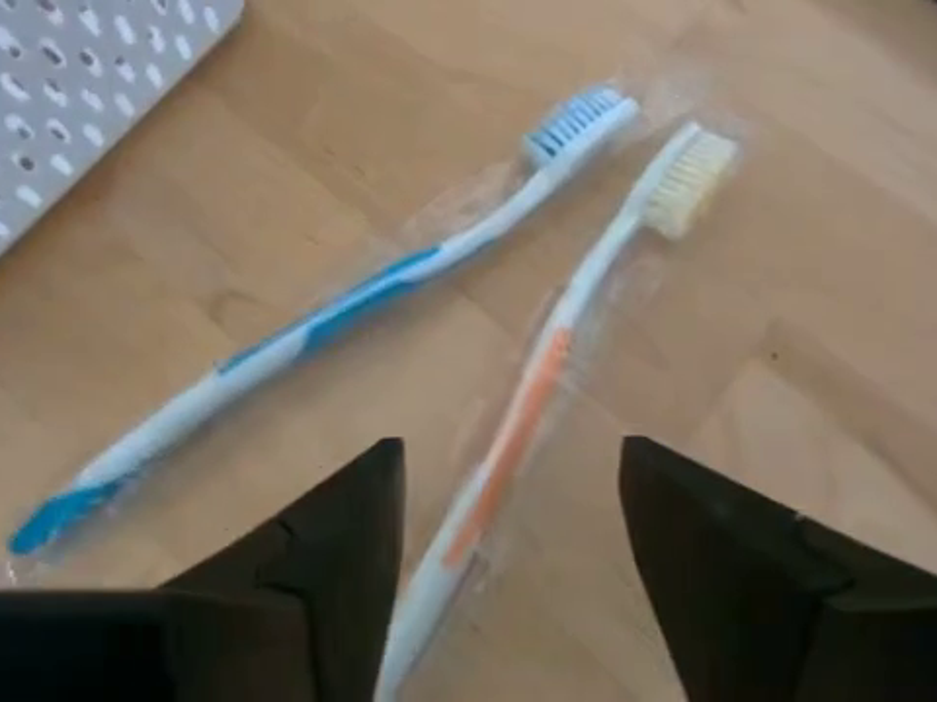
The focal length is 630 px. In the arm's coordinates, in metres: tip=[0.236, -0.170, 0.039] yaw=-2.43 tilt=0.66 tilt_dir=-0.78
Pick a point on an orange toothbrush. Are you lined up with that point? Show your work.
Orange toothbrush: at (555, 371)
Going straight down, the gripper lands at: (504, 483)
Error right in the picture ≈ 0.012 m
Error up in the picture ≈ 0.026 m
Picture right, in the arm's axes = (cos(yaw), sin(yaw)) = (cos(-2.43), sin(-2.43)) = (-0.757, -0.653)
Picture up, in the arm's axes = (-sin(yaw), cos(yaw)) = (0.653, -0.757)
Move = error right × picture right + error up × picture up = 0.012 × (-0.757, -0.653) + 0.026 × (0.653, -0.757) = (0.008, -0.028) m
Goal = tip + move = (0.236, -0.170) + (0.008, -0.028) = (0.244, -0.198) m
Distance to move = √(0.008² + (-0.028)²) = 0.029 m
Lined up (within 0.02 m)? 0.029 ≥ 0.02, so no
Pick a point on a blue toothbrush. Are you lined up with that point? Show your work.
Blue toothbrush: at (332, 322)
Going straight down, the gripper lands at: (504, 483)
Error right in the picture ≈ -0.043 m
Error up in the picture ≈ 0.039 m
Picture right, in the arm's axes = (cos(yaw), sin(yaw)) = (cos(-2.43), sin(-2.43)) = (-0.757, -0.653)
Picture up, in the arm's axes = (-sin(yaw), cos(yaw)) = (0.653, -0.757)
Move = error right × picture right + error up × picture up = -0.043 × (-0.757, -0.653) + 0.039 × (0.653, -0.757) = (0.058, -0.001) m
Goal = tip + move = (0.236, -0.170) + (0.058, -0.001) = (0.294, -0.171) m
Distance to move = √(0.058² + (-0.001)²) = 0.058 m
Lined up (within 0.02 m)? 0.058 ≥ 0.02, so no
